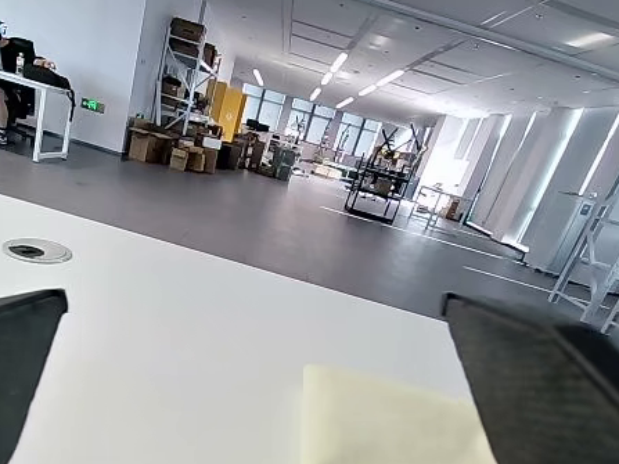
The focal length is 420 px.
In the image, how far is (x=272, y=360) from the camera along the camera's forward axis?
31.9cm

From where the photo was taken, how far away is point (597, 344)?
0.069 metres

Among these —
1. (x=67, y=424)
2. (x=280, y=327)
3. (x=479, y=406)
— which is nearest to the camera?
(x=479, y=406)

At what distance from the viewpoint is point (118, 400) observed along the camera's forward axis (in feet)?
0.720

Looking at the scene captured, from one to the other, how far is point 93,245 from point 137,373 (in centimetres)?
22.7

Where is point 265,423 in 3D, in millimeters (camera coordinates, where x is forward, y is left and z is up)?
(244, 26, -116)

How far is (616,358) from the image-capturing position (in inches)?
2.63

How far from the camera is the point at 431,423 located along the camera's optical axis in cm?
29.9

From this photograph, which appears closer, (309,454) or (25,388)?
(25,388)

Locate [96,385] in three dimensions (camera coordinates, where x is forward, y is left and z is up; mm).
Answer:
(225, 124, -89)

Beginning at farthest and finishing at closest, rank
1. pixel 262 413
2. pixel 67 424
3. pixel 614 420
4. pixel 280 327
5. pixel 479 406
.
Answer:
pixel 280 327, pixel 262 413, pixel 67 424, pixel 479 406, pixel 614 420

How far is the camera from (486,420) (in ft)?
0.286

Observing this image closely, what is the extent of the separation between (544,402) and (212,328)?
0.297m

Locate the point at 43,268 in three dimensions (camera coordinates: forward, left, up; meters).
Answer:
(0.347, 0.235, -0.031)

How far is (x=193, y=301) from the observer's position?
37.7 centimetres

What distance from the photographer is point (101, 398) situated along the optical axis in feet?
0.713

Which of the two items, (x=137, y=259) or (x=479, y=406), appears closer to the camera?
(x=479, y=406)

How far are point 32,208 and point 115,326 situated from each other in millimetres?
283

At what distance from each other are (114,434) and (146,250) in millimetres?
294

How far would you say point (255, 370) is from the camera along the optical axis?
11.70 inches

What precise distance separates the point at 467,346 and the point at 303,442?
17.9 cm
